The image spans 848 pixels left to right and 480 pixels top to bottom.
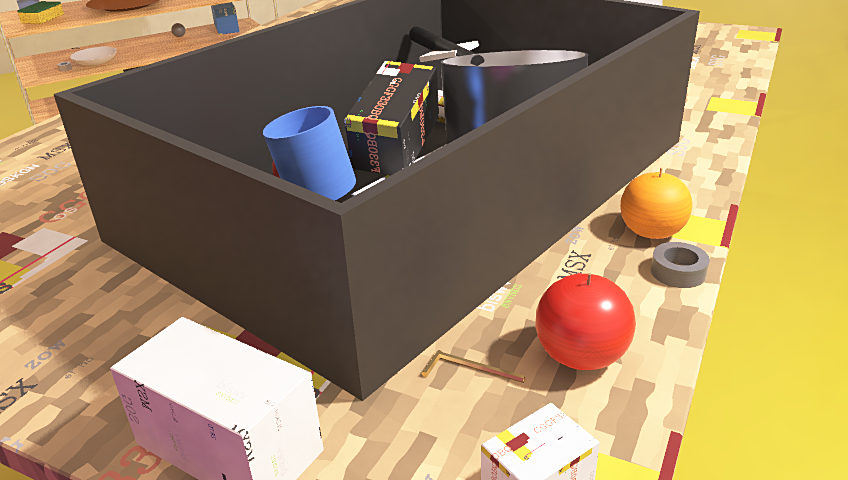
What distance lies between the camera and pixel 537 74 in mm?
765

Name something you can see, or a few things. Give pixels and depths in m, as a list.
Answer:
- box (392, 118): 0.767 m

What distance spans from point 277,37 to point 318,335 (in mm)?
454

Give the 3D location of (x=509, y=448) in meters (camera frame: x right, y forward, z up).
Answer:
(0.054, 0.459, -0.132)

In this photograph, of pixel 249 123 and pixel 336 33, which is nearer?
pixel 249 123

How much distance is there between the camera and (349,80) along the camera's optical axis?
0.994 meters

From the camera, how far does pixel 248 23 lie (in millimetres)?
2356

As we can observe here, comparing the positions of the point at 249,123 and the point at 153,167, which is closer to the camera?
the point at 153,167

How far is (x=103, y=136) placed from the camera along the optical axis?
0.671 metres

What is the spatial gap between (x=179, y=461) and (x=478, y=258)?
0.292m

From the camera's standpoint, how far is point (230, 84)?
0.846 meters

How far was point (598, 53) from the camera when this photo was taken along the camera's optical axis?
959 millimetres

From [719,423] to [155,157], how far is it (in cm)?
115.2

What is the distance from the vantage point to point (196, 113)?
32.39 inches

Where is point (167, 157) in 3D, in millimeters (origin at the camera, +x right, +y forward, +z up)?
(-215, 606, 69)

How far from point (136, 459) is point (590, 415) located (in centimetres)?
33.9

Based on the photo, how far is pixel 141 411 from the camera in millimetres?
507

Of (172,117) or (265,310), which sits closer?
(265,310)
